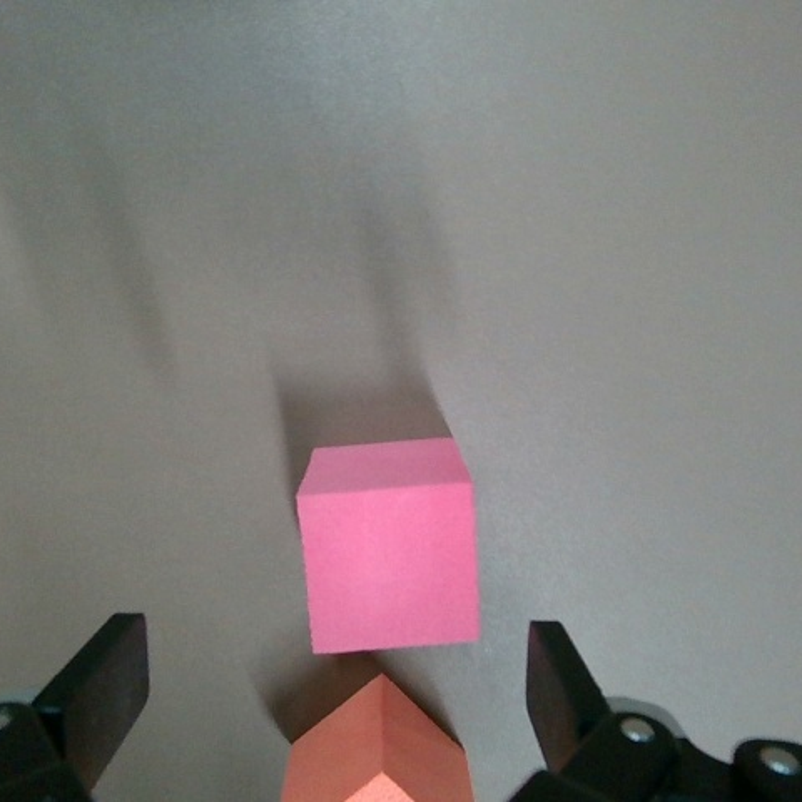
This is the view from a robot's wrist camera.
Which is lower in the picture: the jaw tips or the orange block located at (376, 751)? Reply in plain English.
The orange block located at (376, 751) is lower in the picture.
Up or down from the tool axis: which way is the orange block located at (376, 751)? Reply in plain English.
To aim directly at the orange block located at (376, 751), the end effector must shift, in its own frame, down.
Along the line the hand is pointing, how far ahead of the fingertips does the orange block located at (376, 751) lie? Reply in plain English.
Measured along the approach axis, the fingertips are short of the orange block located at (376, 751) by 0.083 m.
